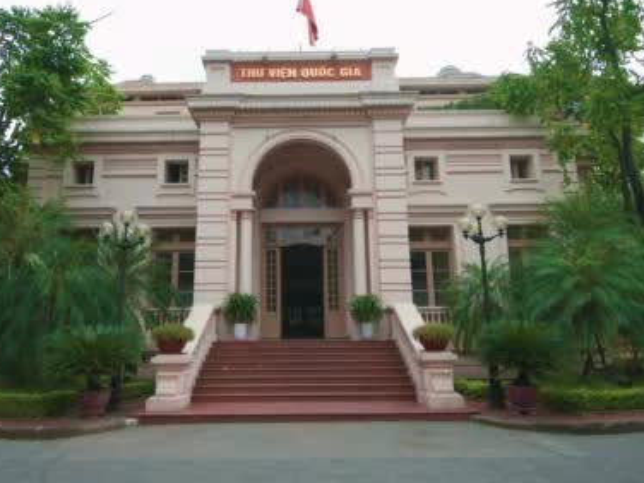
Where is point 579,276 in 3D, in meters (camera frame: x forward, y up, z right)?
(10.04, -0.65, 4.79)

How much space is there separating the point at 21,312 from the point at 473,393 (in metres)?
9.37

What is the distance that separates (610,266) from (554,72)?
338 inches

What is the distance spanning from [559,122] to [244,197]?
10.6 m

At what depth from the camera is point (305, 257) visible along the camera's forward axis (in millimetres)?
17595

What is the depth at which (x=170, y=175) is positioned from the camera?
17.6m

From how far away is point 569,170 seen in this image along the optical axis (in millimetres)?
18328

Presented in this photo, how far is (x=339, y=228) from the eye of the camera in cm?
1766

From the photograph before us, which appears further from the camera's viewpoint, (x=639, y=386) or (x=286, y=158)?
(x=286, y=158)

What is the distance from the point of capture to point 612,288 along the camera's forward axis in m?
9.86

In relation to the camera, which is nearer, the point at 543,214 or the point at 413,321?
the point at 413,321

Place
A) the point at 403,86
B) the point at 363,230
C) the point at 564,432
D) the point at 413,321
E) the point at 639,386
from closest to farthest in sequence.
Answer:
1. the point at 564,432
2. the point at 639,386
3. the point at 413,321
4. the point at 363,230
5. the point at 403,86

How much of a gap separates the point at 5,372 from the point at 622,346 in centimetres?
1381

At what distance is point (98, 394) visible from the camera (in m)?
9.53

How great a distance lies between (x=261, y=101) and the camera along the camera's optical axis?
15.8m

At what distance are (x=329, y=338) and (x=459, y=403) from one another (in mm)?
6465

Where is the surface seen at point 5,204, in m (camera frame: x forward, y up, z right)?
(11.26, 0.83, -7.15)

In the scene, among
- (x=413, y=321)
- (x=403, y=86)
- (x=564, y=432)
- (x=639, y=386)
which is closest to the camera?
(x=564, y=432)

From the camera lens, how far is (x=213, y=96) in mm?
15660

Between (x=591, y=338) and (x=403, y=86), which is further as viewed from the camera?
(x=403, y=86)

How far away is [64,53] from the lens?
15.7 metres

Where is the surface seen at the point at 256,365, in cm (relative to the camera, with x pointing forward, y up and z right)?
(1241, -297, -160)

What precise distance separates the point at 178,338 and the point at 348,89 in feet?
31.9
